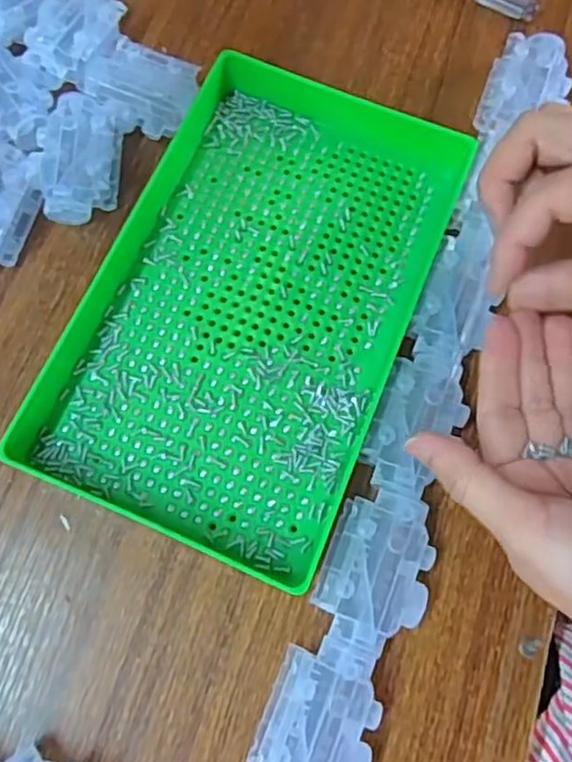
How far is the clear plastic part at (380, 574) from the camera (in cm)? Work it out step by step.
Edge pixels: (408, 498), (360, 624)
Actual size ~ 6.2 cm
Size in the image = sqrt((408 - 360)**2 + (624 - 498)**2) = 135 px
Focal length ~ 680 px
Distance from the camera = focal length * actual size / size in the image = 680 * 6.2 / 135 = 31.2 cm
